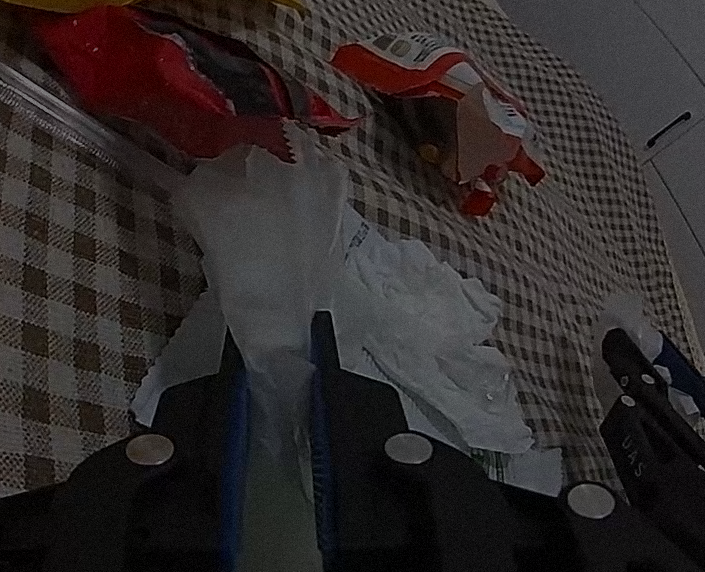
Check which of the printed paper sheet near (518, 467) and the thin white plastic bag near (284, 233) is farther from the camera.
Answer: printed paper sheet
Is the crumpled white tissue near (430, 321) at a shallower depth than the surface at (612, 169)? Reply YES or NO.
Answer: YES
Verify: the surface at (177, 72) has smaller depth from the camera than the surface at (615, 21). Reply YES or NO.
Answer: YES
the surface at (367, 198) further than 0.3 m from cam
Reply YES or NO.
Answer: NO
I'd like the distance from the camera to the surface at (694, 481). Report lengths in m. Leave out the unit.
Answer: 0.190
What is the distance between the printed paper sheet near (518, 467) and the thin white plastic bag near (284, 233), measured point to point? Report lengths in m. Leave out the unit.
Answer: 0.145
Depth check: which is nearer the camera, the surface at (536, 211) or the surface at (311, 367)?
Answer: surface at (311, 367)
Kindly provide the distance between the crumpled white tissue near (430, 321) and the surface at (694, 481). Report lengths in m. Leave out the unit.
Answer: 0.121
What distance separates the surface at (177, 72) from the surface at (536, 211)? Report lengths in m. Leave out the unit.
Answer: 0.320
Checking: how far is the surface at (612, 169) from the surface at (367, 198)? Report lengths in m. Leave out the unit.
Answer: 0.508
